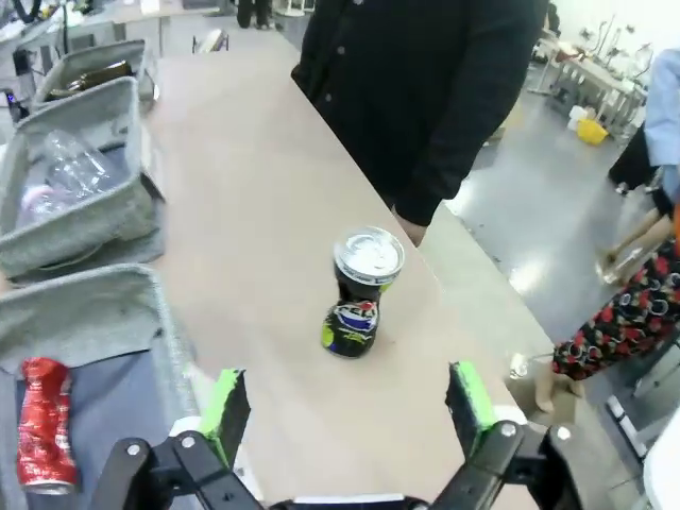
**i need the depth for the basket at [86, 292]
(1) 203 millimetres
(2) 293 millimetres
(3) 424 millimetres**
2

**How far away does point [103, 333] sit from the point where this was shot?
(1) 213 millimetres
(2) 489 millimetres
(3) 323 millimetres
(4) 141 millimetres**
3

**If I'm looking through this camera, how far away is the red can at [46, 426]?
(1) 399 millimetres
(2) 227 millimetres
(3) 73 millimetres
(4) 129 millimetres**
2

